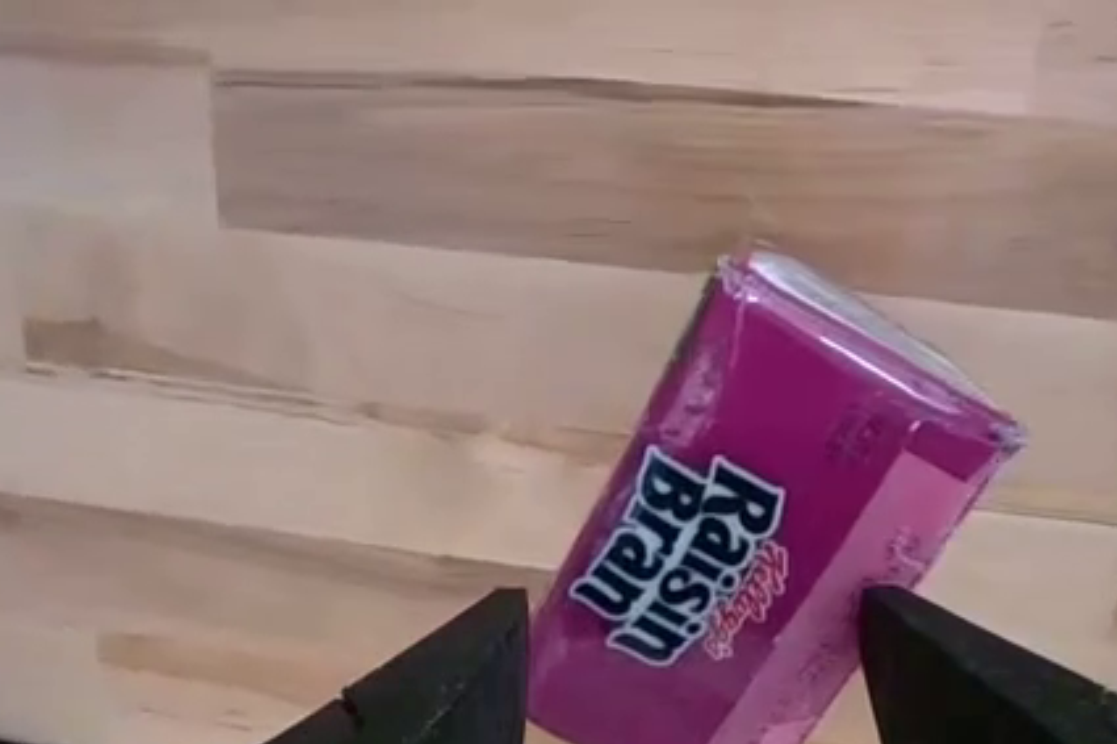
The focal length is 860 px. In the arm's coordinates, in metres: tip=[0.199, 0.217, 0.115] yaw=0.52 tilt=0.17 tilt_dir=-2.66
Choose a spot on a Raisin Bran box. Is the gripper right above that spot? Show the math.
Raisin Bran box: pixel (816, 450)
Going straight down, the gripper lands at: (708, 611)
Error right in the picture: about 0.012 m
Error up in the picture: about 0.022 m
Picture right, in the arm's axes = (cos(yaw), sin(yaw)) = (cos(0.52), sin(0.52)) = (0.868, 0.497)
Picture up, in the arm's axes = (-sin(yaw), cos(yaw)) = (-0.497, 0.868)
Move = error right * picture right + error up * picture up = 0.012 * (0.868, 0.497) + 0.022 * (-0.497, 0.868) = (-0.001, 0.025) m
Target = tip + move = (0.199, 0.217) + (-0.001, 0.025) = (0.198, 0.242) m
Distance to move = sqrt((-0.001)^2 + 0.025^2) = 0.025 m
Lined up (within 0.02 m)? 0.025 >= 0.02, so no
